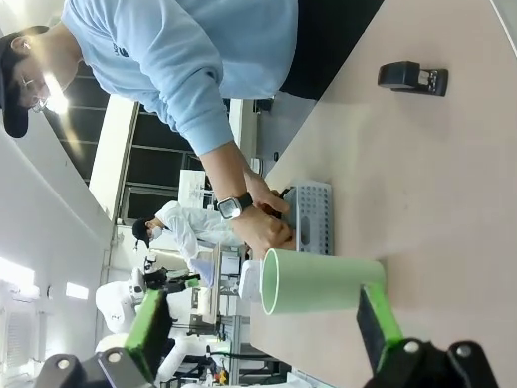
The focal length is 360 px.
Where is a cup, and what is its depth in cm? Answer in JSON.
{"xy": [318, 280], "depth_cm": 43.0}
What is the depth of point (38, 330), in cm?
289.7
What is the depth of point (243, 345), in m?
2.475
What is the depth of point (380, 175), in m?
0.506
